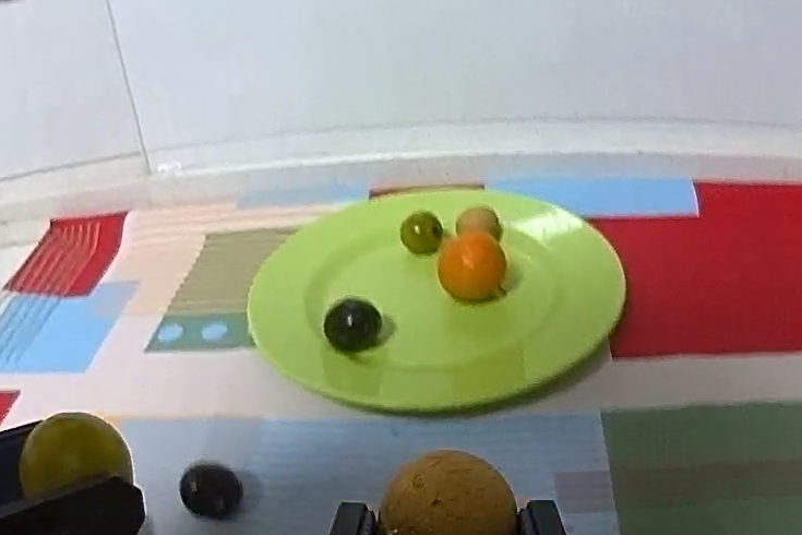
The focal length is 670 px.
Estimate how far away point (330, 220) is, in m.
0.456
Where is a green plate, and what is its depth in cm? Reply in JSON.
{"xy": [546, 353], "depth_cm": 33.8}
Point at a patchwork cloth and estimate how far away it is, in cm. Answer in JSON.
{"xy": [764, 265], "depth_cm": 40.9}
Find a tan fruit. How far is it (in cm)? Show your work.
Location: (447, 524)
Edge pixels: (378, 525), (517, 525)
Size in the image = 517 − 378 = 139 px
Physical size ≈ 2.4 cm
Distance from the camera = focal length × physical size / size in the image = 670 × 2.4 / 139 = 11.6 cm
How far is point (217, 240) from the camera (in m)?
0.479
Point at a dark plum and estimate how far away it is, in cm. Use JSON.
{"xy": [210, 489], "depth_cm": 27.2}
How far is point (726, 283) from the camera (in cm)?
39.8
